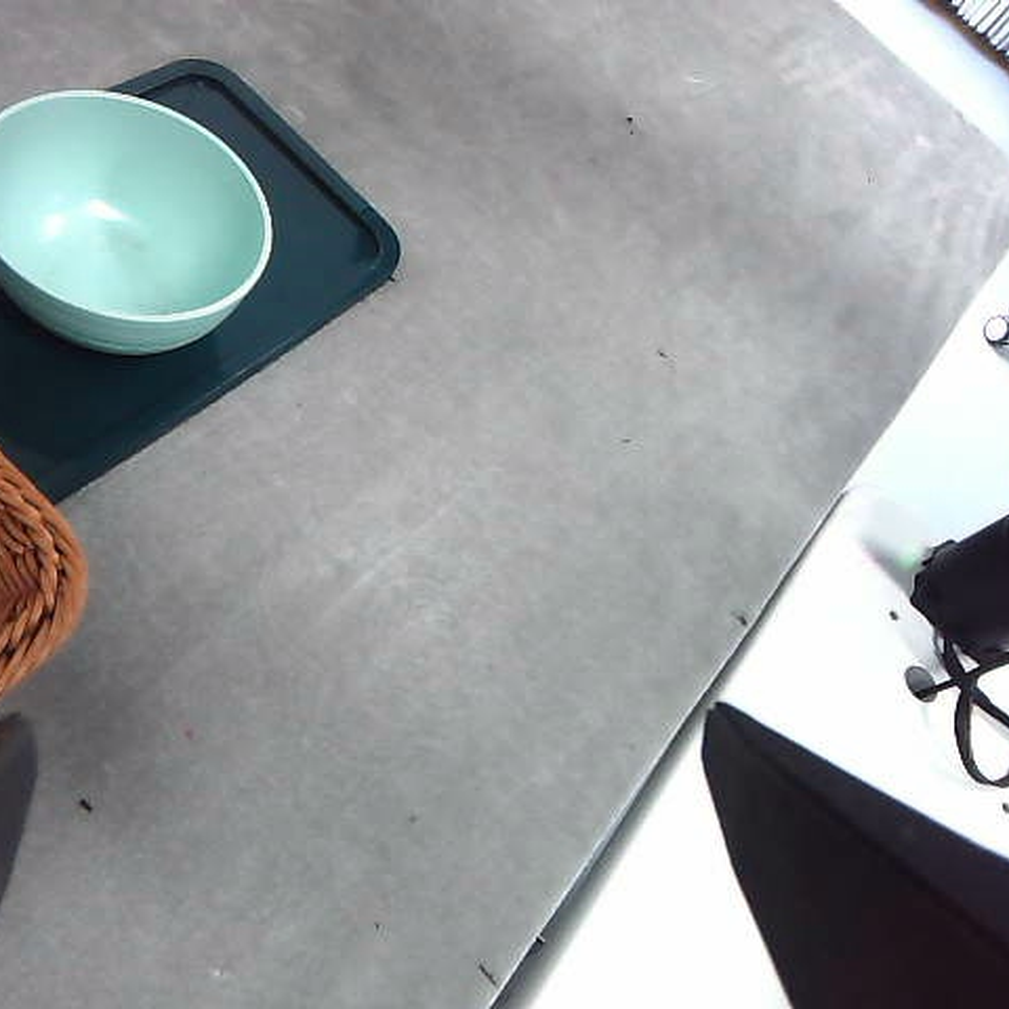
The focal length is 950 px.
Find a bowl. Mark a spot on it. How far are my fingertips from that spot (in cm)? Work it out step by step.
Where the fingertips would meet: at (381, 735), depth ≈ 12.3 cm
Bowl: at (120, 221), depth ≈ 44.4 cm
Ahead = object depth − fingertip depth = 44.4 − 12.3 = 32.1 cm
Right of the fingertips ≈ -11.8 cm
Down from the fingertips ≈ -16.2 cm
Straight-line distance = √(ahead² + right² + down²) = √(32.1² + (-11.8)² + (-16.2)²) = 37.8 cm
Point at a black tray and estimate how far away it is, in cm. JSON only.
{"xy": [66, 408], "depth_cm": 39.6}
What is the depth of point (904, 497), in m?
0.562
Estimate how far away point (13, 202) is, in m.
0.402
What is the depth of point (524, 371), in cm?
50.4
